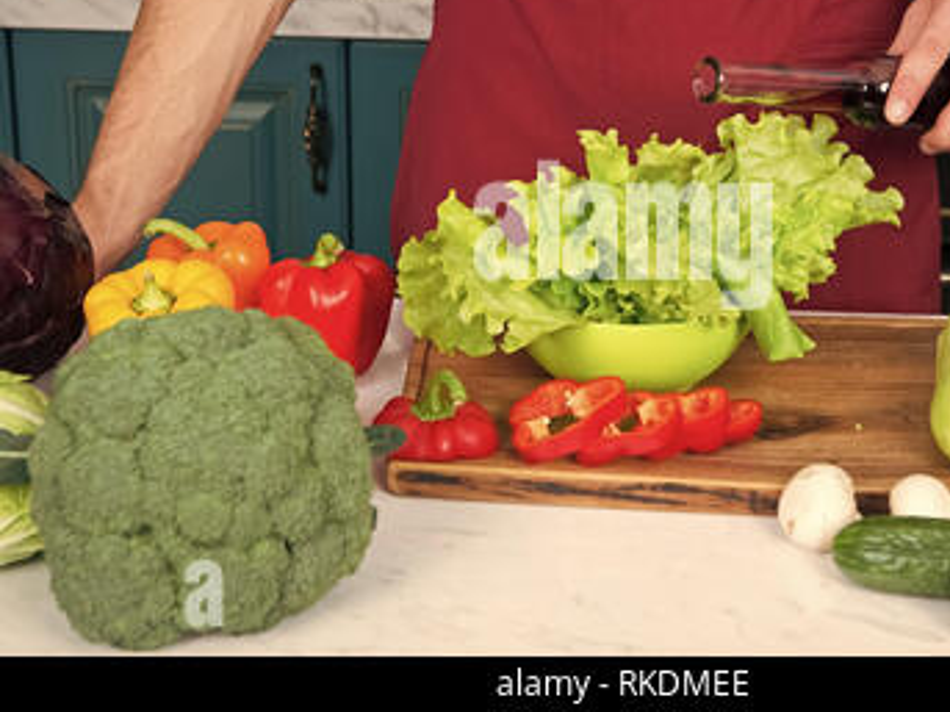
- proximity winner the green bowl at (638, 353) vs the surface at (330, 585): The surface at (330, 585).
- the surface at (688, 120) vs the yellow bell pepper at (156, 292) farther: The surface at (688, 120).
- distance from camera to the surface at (818, 505): 1.45m.
